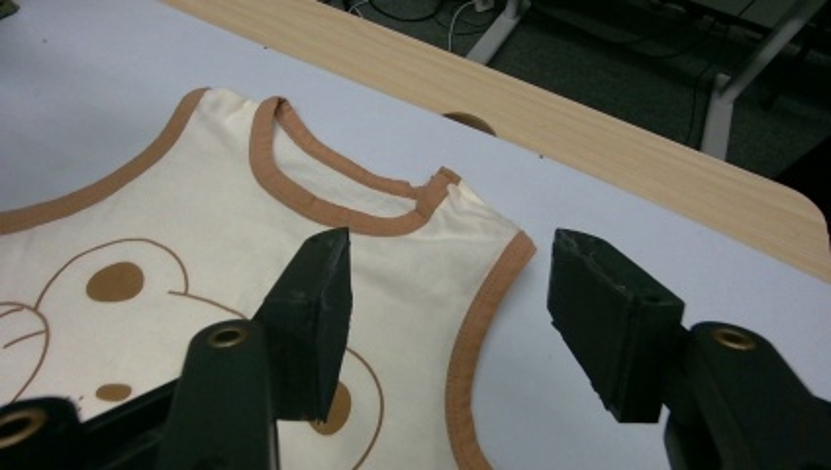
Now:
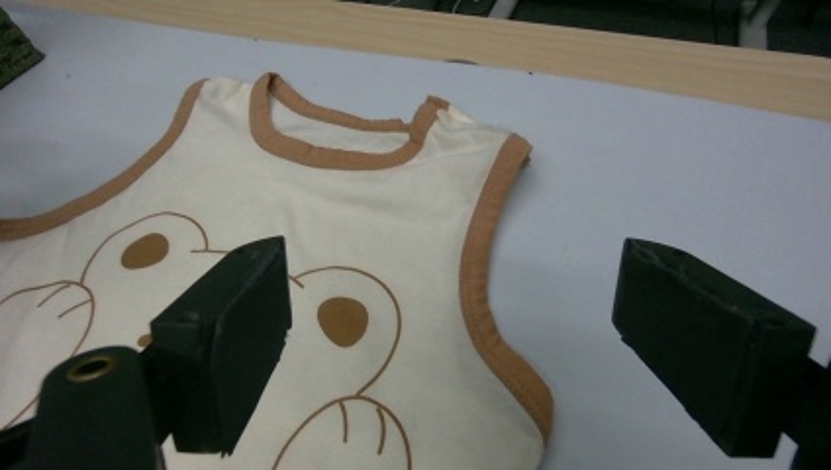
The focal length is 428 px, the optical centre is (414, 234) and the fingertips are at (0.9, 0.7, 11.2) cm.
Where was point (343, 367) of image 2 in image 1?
[321, 457]
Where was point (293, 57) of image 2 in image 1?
[301, 78]
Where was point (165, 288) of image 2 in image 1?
[136, 332]
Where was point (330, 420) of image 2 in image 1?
out of view
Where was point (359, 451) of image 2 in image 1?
out of view
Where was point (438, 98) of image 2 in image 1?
[451, 172]
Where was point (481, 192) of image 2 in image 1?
[480, 287]
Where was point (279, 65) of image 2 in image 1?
[285, 85]
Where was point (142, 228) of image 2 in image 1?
[114, 253]
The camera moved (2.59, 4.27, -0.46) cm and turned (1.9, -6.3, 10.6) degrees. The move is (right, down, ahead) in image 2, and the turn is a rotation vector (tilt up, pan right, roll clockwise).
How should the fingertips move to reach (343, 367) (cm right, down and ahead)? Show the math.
In image 1: (321, 457)
Lens distortion: small
Without the rotation = (321, 457) rotated by (-1.9, 6.3, -10.6) degrees = (412, 482)
Shift in y = 482 − 367 = 115 px
Pixels from centre = 482 − 234 = 248 px
Depth = (focal length × move down − pixels from centre × move ahead) / shift = (428 × 4.27 − 248 × (-0.46)) / 115 = (1827.56 − (-114.08)) / 115 = 1941.64 / 115 = 16.9 cm
Right of the camera = (x − centre x) × depth / focal length = (343 − 414) × 16.9 / 428 = -2.8 cm
Down from the camera = (y − centre y) × depth / focal length = (367 − 234) × 16.9 / 428 = 5.3 cm
From the fingertips = (right, down, depth) − fingertips = (-2.8, 5.3, 16.9) − (0.9, 0.7, 11.2) = (-3.7, 4.6, 5.7) cm
Would the fingertips close on that exact spot? no
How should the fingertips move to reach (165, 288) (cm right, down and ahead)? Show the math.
In image 1: (136, 332)
Lens distortion: small
Without the rotation = (136, 332) rotated by (-1.9, 6.3, -10.6) degrees = (218, 384)
Shift in y = 384 − 288 = 96 px
Pixels from centre = 384 − 234 = 150 px
Depth = (focal length × move down − pixels from centre × move ahead) / shift = (428 × 4.27 − 150 × (-0.46)) / 96 = (1827.56 − (-69)) / 96 = 1896.56 / 96 = 19.8 cm
Right of the camera = (x − centre x) × depth / focal length = (165 − 414) × 19.8 / 428 = -11.5 cm
Down from the camera = (y − centre y) × depth / focal length = (288 − 234) × 19.8 / 428 = 2.5 cm
From the fingertips = (right, down, depth) − fingertips = (-11.5, 2.5, 19.8) − (0.9, 0.7, 11.2) = (-12.4, 1.8, 8.6) cm
Would the fingertips close on that exact spot? no
